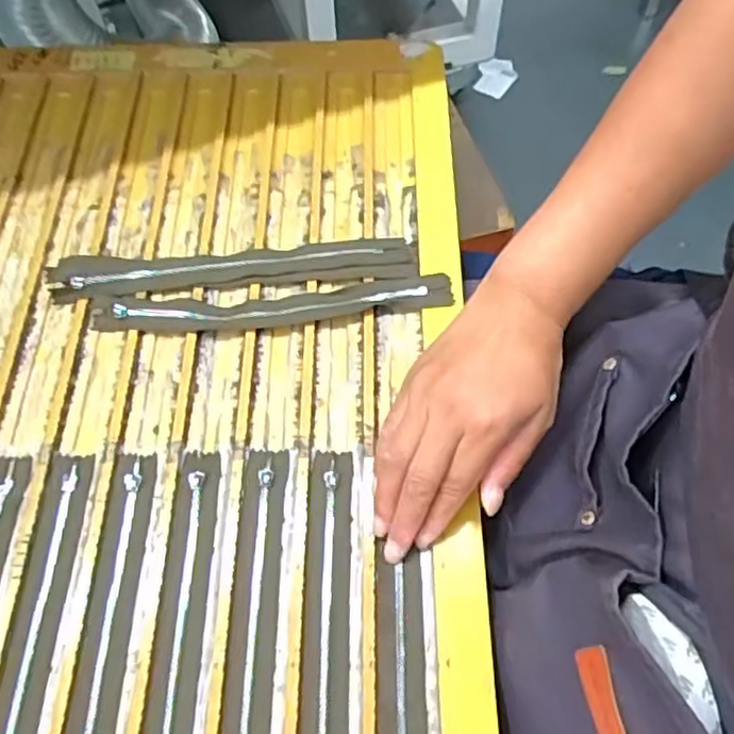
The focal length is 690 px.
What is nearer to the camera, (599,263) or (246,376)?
(599,263)

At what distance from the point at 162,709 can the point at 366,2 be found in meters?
1.702

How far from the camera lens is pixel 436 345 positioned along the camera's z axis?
0.415 metres

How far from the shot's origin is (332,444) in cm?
44.5

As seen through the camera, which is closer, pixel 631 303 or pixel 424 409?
pixel 424 409

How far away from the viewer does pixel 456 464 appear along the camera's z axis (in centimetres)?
38.5

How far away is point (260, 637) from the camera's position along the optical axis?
38.8cm

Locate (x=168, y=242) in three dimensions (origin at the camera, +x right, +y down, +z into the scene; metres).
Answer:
(-0.151, -0.095, 0.532)

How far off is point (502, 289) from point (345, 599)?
7.91 inches

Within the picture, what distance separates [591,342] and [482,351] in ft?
0.268

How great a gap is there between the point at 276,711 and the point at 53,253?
361 mm

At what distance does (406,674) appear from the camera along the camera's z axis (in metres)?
0.380

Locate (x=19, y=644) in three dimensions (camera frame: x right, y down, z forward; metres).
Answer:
(-0.195, 0.155, 0.391)

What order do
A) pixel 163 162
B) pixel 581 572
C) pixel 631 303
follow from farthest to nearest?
pixel 163 162
pixel 631 303
pixel 581 572

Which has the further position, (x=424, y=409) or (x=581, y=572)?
(x=424, y=409)

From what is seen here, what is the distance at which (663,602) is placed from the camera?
0.301 m

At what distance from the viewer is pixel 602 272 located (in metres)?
0.396

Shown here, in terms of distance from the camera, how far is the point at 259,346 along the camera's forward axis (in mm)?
485

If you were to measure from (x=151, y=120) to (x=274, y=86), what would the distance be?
0.369 feet

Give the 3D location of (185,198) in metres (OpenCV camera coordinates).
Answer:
(-0.144, -0.134, 0.555)

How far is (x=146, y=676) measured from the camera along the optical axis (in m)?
0.376

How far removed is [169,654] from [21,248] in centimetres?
33.4

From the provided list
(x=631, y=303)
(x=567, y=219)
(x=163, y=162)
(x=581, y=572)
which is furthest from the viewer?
(x=163, y=162)
